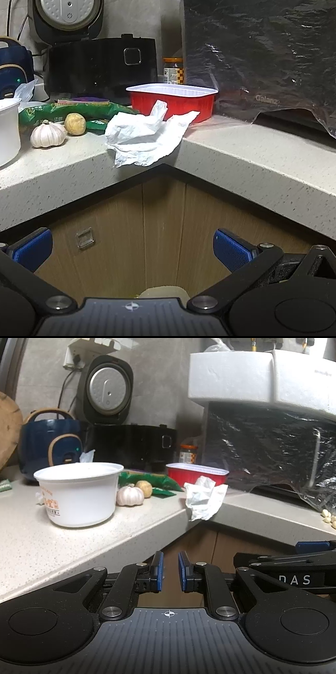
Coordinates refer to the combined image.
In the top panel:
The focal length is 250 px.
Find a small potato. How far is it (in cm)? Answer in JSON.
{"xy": [75, 123], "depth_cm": 38.9}
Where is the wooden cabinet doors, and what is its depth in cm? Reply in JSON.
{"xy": [128, 228], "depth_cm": 43.2}
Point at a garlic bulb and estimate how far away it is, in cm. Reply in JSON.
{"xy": [47, 136], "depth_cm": 34.6}
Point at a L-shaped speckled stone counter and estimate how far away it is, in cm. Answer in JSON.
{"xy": [261, 158], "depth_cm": 29.0}
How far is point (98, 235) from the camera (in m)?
0.391
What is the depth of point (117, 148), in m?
0.328
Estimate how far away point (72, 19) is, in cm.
67.7
